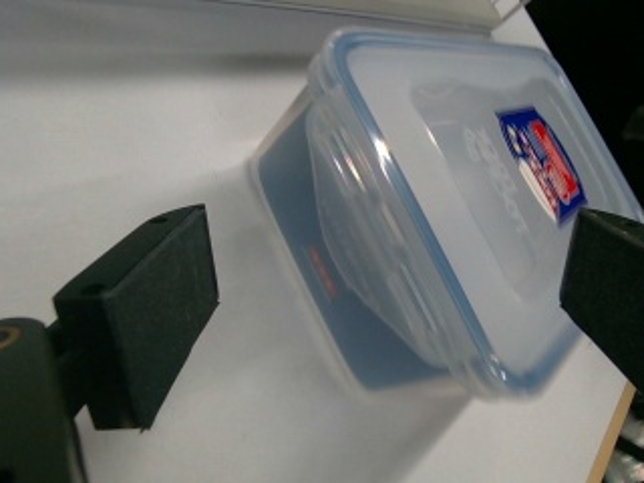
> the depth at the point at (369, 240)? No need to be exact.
About 13 cm.
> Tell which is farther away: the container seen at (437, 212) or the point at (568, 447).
The point at (568, 447).
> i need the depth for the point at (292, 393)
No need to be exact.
About 15 cm.
